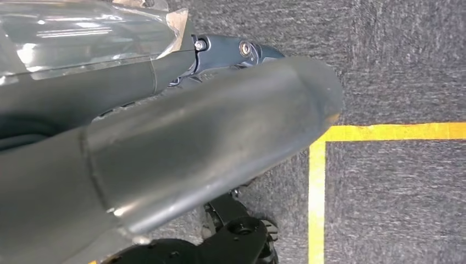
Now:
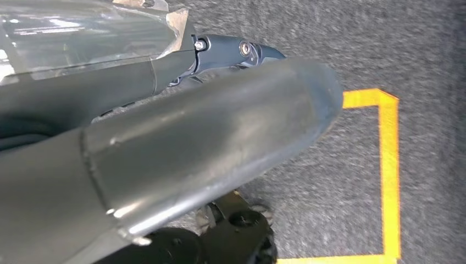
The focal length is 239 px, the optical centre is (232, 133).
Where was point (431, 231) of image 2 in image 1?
[437, 243]
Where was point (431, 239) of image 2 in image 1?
[437, 251]
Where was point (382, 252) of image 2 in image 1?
out of view
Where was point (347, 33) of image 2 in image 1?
[353, 44]
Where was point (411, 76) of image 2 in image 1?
[418, 87]
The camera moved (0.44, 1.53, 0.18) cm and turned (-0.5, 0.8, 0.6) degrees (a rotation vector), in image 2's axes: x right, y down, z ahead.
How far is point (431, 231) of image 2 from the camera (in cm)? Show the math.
Same point in image 1: (437, 243)
Lens distortion: small
Without the rotation = (437, 243) rotated by (0.5, -0.8, -0.6) degrees = (432, 237)
Disparity in y = 237 − 231 = 6 px, too small to triangulate
Estimated depth ≈ 56.7 cm
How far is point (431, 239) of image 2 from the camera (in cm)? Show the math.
Same point in image 1: (437, 251)
Lens distortion: small
Without the rotation = (437, 251) rotated by (0.5, -0.8, -0.6) degrees = (432, 245)
Disparity in y = 245 − 239 = 6 px, too small to triangulate
Estimated depth ≈ 57.2 cm
